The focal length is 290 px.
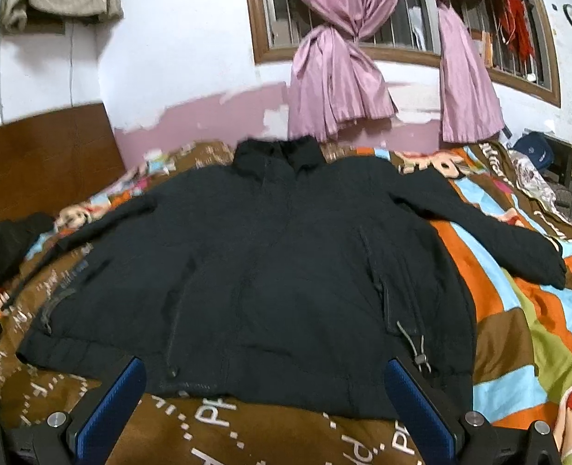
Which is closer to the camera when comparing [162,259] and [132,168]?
[162,259]

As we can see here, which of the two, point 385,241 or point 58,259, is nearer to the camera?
point 385,241

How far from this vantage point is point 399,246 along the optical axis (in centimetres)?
29.4

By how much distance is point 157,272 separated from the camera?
0.254 meters

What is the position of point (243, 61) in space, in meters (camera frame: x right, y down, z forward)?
(-0.188, -0.848, 1.195)

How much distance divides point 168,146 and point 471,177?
1.433m

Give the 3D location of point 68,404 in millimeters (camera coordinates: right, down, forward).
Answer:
(-160, 120, 133)

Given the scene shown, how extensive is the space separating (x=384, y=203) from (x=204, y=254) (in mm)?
285

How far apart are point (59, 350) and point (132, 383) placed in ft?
0.639

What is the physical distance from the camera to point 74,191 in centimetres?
103.1

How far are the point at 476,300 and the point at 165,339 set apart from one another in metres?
0.315

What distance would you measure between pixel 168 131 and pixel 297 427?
154.1cm

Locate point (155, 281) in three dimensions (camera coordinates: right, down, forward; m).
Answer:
(-0.121, 0.043, 0.241)

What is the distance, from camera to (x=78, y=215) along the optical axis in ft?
2.377

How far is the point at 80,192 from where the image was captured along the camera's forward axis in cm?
107.0

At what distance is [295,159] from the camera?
2.245 ft

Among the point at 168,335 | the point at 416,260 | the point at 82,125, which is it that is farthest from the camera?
the point at 82,125

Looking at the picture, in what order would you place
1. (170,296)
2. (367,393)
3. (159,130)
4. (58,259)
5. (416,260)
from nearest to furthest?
(367,393) → (170,296) → (416,260) → (58,259) → (159,130)

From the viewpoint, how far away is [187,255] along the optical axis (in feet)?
0.934

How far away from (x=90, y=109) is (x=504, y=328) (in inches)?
67.49

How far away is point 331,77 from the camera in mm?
1107

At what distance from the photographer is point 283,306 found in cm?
20.6

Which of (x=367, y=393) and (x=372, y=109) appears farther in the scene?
(x=372, y=109)
